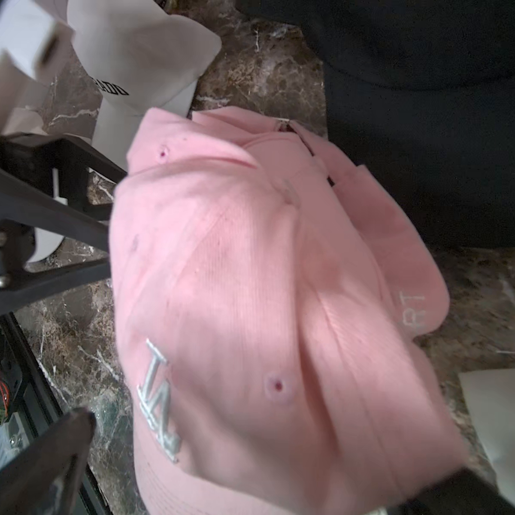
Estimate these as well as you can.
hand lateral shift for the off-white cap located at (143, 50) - Left: 0.078 m.
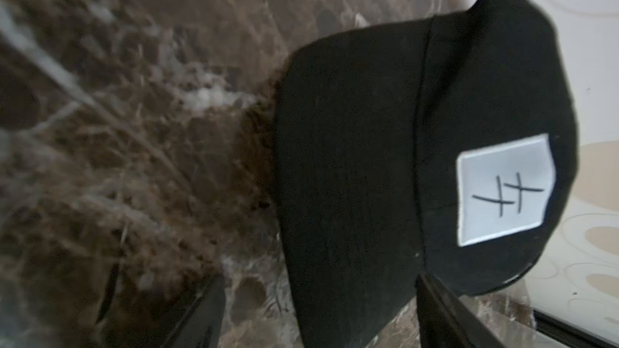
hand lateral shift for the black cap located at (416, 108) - Right: 0.048 m.
